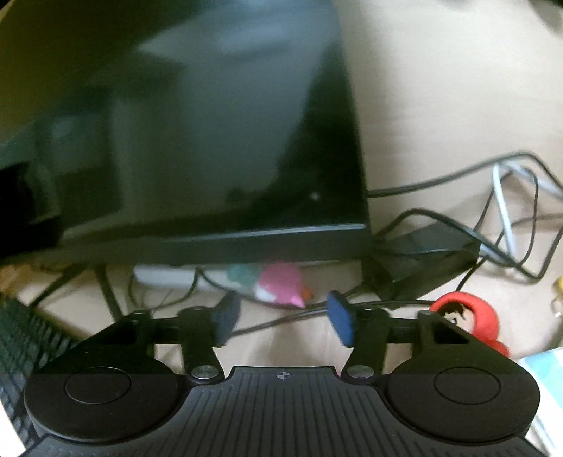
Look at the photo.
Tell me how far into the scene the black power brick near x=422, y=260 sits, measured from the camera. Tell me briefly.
About 18.1 cm from the camera.

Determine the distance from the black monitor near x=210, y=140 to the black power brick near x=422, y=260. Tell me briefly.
Roughly 16.8 cm.

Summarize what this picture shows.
A black monitor stands on a pale desk with tangled cables, a black keyboard and some small colorful objects around it, seen from behind a black gripper.

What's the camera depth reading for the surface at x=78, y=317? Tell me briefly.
Close to 22.5 cm.

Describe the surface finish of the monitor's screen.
dark, glossy and reflective

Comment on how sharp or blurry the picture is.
somewhat soft and blurry

